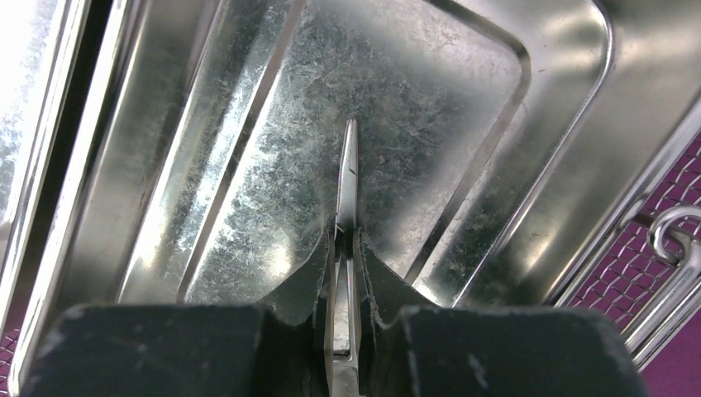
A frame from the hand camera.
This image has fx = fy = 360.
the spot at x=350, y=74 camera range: 138 millimetres
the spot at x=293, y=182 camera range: 150 millimetres
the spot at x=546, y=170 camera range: 151 millimetres
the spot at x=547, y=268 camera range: 133 millimetres
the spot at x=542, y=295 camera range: 129 millimetres
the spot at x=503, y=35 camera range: 136 millimetres
